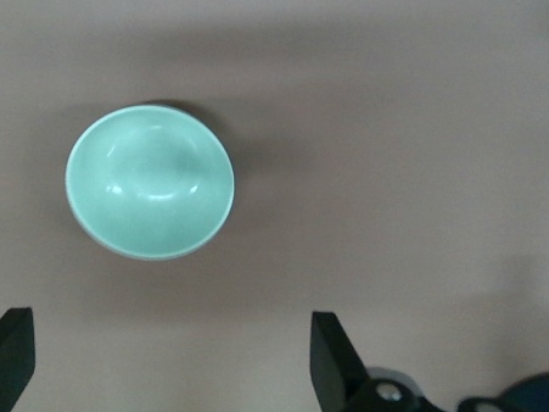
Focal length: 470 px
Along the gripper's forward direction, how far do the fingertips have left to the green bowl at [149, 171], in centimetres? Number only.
26.3

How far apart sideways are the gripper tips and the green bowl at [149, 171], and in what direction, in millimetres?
left: 39

